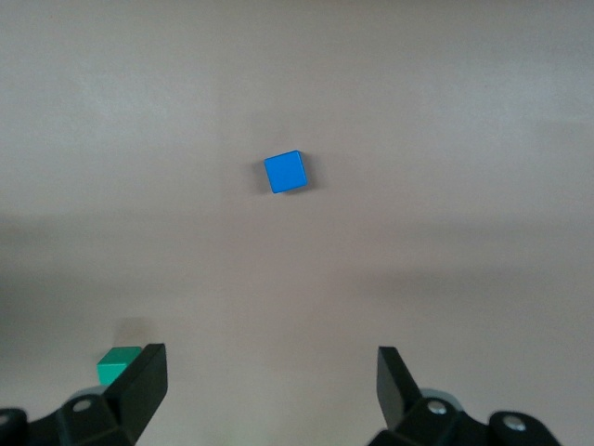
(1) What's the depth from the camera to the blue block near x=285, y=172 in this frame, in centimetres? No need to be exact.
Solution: 49 centimetres.
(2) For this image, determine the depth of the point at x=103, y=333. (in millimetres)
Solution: 598 millimetres.
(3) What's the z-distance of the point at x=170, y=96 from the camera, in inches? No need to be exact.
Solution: 20 inches.
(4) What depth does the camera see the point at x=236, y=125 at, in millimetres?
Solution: 529 millimetres.
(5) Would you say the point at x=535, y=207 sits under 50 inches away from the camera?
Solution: Yes.
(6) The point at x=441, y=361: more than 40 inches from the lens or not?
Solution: No.
